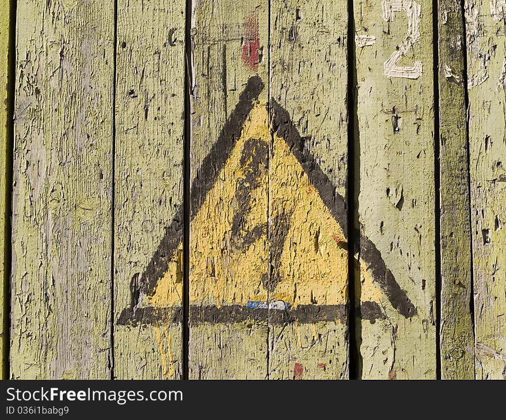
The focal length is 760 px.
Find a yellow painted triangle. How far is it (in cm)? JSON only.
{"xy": [257, 243], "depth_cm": 91.0}
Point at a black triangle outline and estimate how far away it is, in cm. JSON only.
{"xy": [198, 202], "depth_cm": 91.8}
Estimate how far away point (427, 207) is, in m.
0.90
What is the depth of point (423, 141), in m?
0.91
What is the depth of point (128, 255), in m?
0.92
